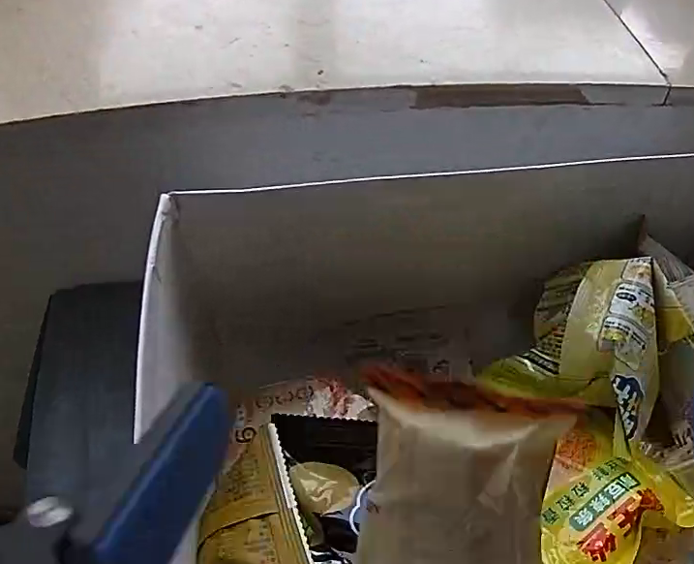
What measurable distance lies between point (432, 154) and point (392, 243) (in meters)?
0.058

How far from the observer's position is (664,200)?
26.8cm

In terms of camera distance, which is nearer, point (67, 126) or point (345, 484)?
point (345, 484)

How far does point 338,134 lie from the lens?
0.283 metres

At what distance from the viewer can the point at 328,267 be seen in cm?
28.0

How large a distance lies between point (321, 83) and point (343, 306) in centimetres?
11.1

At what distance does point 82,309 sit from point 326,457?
205mm

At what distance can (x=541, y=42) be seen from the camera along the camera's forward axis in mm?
292

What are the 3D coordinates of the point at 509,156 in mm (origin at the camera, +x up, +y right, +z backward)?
(66, 85, -300)

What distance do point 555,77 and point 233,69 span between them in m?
0.161

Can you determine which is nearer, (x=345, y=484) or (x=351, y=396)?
(x=345, y=484)

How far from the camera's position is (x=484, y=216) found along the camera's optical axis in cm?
26.5

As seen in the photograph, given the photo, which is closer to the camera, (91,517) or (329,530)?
(91,517)

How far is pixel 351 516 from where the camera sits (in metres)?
0.221

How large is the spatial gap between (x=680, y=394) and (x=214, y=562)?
0.221 m

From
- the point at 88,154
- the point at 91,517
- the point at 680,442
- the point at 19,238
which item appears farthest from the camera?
the point at 19,238

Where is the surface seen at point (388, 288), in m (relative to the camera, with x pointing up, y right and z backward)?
(-0.003, 0.021, -0.297)

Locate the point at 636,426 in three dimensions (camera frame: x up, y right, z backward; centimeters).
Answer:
(-6.5, 12.0, -22.8)

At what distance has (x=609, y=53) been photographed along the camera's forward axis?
28.7 cm

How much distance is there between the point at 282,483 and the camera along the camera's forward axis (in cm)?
21.3

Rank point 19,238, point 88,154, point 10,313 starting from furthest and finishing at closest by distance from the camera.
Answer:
point 10,313 → point 19,238 → point 88,154

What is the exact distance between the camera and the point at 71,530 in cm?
7.4

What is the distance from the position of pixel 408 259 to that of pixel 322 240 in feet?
0.145
